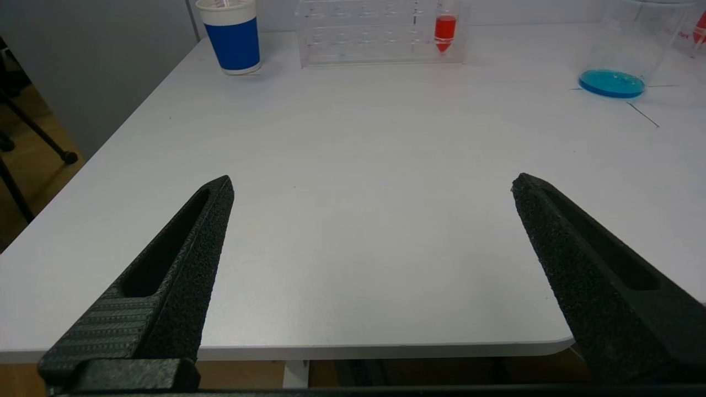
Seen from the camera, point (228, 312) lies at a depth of 0.233 metres.
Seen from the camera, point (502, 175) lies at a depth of 0.323 metres.
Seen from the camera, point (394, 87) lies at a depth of 0.462 metres.
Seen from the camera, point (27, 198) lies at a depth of 1.539 metres.
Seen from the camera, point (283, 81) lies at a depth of 0.490 metres.
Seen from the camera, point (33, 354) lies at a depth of 0.221 metres.
